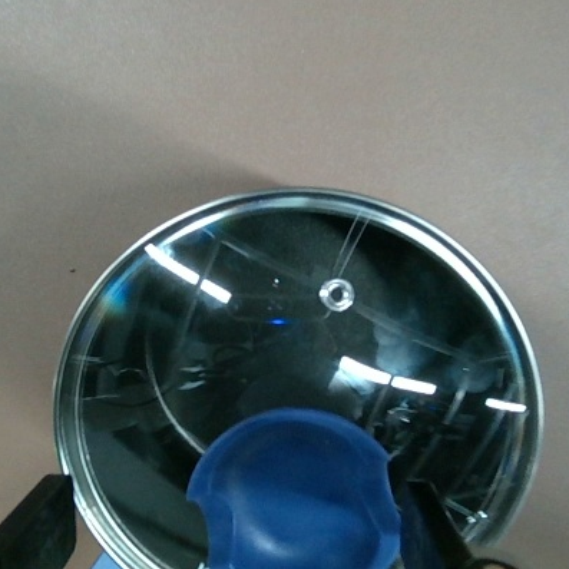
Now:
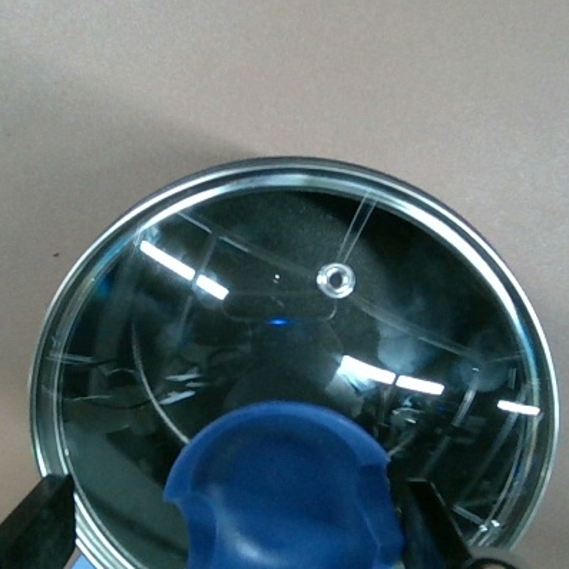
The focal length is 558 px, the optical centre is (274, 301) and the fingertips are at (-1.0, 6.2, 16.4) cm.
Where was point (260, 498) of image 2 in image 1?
[274, 497]
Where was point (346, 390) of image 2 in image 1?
[345, 392]
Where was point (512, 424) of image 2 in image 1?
[499, 421]
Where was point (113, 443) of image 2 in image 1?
[121, 440]
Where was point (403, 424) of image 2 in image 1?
[398, 424]
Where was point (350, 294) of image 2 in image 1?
[350, 306]
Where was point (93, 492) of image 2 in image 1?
[108, 491]
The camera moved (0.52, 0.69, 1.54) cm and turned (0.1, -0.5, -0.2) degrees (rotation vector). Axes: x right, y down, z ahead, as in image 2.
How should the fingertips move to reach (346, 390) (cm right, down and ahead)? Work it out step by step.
In image 1: (345, 392)
Lens distortion: small
Without the rotation = (345, 392) rotated by (-0.1, 0.5, 0.2) degrees = (350, 393)
Disparity in x = 350 − 346 = 4 px, too small to triangulate
Estimated depth ≈ 22.8 cm
Right of the camera = (x − centre x) × depth / focal length = (346 − 274) × 22.8 / 558 = 2.9 cm
Down from the camera = (y − centre y) × depth / focal length = (390 − 301) × 22.8 / 558 = 3.6 cm
From the fingertips = (right, down, depth) − fingertips = (2.9, 3.6, 22.8) − (-1.0, 6.2, 16.4) = (3.9, -2.6, 6.4) cm
Between the fingers? no
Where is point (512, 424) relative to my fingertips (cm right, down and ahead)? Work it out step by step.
In image 1: (499, 421)
Lens distortion: small
Without the rotation = (499, 421) rotated by (-0.1, 0.5, 0.2) degrees = (504, 423)
Disparity in x = 504 − 512 = -8 px, too small to triangulate
Estimated depth ≈ 19.7 cm
Right of the camera = (x − centre x) × depth / focal length = (512 − 274) × 19.7 / 558 = 8.4 cm
Down from the camera = (y − centre y) × depth / focal length = (424 − 301) × 19.7 / 558 = 4.3 cm
From the fingertips = (right, down, depth) − fingertips = (8.4, 4.3, 19.7) − (-1.0, 6.2, 16.4) = (9.4, -1.9, 3.3) cm
Between the fingers? no
